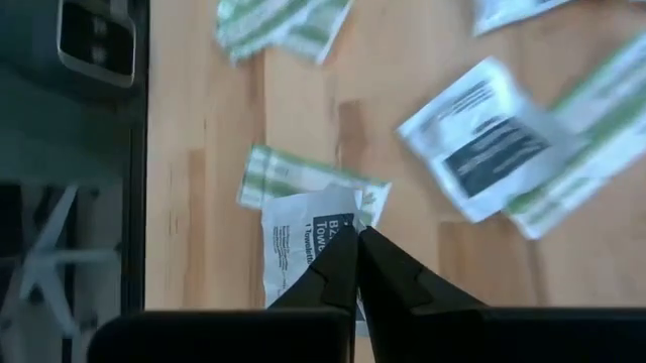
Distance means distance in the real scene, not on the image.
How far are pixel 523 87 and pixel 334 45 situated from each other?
0.092 meters

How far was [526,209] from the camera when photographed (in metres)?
0.130

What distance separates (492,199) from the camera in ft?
0.442

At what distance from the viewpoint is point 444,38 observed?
151 millimetres

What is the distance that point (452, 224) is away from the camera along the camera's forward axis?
143 millimetres

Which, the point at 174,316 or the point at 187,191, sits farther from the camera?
the point at 187,191

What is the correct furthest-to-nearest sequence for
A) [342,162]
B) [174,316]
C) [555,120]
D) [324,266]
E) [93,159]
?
[93,159] > [342,162] > [555,120] > [324,266] > [174,316]

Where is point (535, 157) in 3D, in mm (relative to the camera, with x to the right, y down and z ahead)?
(83, -10, 130)

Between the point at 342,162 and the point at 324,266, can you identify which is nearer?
the point at 324,266

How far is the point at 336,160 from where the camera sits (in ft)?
0.544

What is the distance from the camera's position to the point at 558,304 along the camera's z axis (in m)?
0.126

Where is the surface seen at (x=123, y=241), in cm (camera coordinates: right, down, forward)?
(-13.8, 4.0, 21.8)

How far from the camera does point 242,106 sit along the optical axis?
0.191m

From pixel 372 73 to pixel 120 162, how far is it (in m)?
0.180

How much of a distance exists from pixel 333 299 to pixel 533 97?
0.126 meters

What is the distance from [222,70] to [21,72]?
11.9cm

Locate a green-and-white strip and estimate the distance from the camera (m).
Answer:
[302, 182], 0.170 m

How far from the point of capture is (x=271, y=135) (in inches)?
7.17
